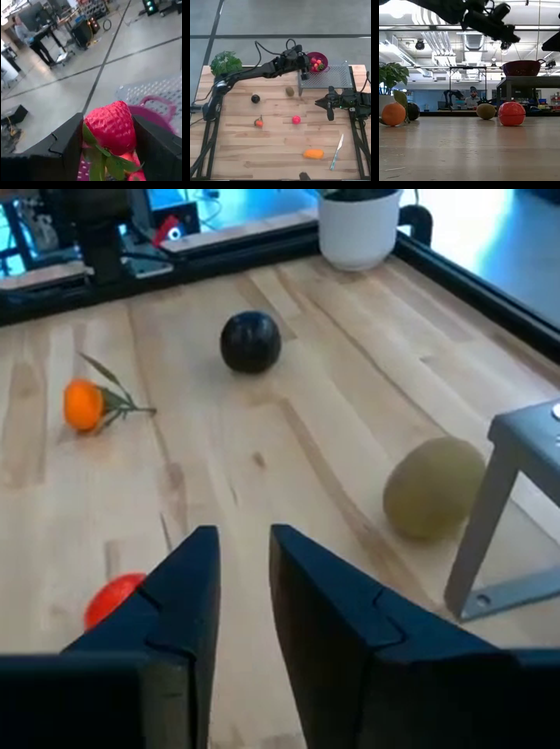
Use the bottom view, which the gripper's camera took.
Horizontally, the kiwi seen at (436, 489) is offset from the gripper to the right.
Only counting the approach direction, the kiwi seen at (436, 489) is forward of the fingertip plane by 18.0 centimeters.
